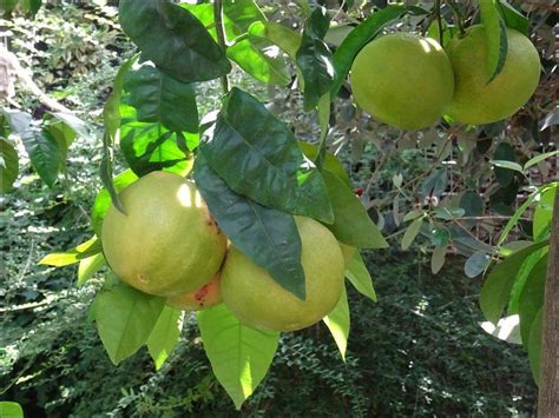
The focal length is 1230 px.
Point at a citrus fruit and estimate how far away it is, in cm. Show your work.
Location: (163, 237)
Edges: (126, 187), (199, 286)
Span in pixels = sqrt((199 - 126)^2 + (286 - 187)^2) = 123 px
Real span ≈ 10.5 cm
Depth = focal length * real span / span in pixels = 1230 * 10.5 / 123 = 105.0 cm
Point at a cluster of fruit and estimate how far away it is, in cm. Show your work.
Location: (210, 261)
Edges: (104, 221), (337, 299)
Span in pixels = sqrt((337 - 104)^2 + (299 - 221)^2) = 246 px
Real span ≈ 21.0 cm
Depth = focal length * real span / span in pixels = 1230 * 21.0 / 246 = 105.0 cm
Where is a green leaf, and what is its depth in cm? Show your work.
Location: (255, 229)
Edges: (195, 165), (304, 294)
Span in pixels = sqrt((304 - 195)^2 + (294 - 165)^2) = 169 px
Real span ≈ 14.1 cm
Depth = focal length * real span / span in pixels = 1230 * 14.1 / 169 = 102.6 cm
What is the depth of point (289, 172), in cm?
103.7
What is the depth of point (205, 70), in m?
1.063
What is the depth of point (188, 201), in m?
1.048
